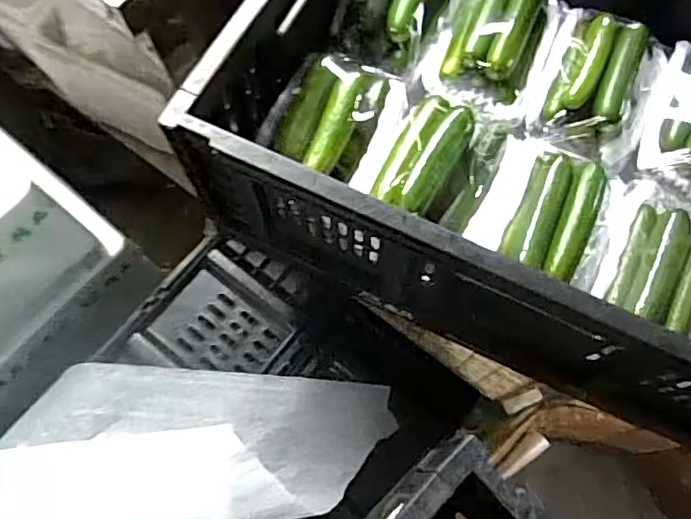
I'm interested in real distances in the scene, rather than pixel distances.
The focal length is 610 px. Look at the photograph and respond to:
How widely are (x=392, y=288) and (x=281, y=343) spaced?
0.243 m

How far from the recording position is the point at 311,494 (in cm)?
69.9

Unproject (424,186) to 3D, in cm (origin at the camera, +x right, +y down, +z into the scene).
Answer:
(7.0, -6.4, 52.0)

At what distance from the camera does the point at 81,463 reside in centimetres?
71.2

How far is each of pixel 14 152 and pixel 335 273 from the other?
0.608 meters

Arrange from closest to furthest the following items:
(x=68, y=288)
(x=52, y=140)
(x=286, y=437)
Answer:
(x=286, y=437), (x=68, y=288), (x=52, y=140)

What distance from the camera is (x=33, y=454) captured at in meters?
0.719

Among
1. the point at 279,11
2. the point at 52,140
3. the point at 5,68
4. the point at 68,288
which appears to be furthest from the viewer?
the point at 52,140

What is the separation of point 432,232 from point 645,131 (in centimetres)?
29.9

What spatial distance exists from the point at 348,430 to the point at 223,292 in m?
0.233

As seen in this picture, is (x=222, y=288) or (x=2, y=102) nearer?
(x=222, y=288)

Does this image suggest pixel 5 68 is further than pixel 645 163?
Yes

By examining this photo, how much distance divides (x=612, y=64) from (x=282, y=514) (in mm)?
573

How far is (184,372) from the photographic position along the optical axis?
756 millimetres

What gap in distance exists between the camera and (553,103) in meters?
0.573

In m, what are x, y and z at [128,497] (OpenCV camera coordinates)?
(-0.228, 0.252, 0.691)

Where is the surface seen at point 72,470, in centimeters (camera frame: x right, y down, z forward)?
(-29.4, 22.7, 71.0)

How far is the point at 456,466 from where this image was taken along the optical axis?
0.374 metres

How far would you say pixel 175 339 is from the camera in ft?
2.545

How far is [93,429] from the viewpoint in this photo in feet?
2.398

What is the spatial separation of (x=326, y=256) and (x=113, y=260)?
1.551ft

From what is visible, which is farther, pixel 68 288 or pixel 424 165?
pixel 68 288

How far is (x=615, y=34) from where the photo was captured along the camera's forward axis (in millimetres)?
572
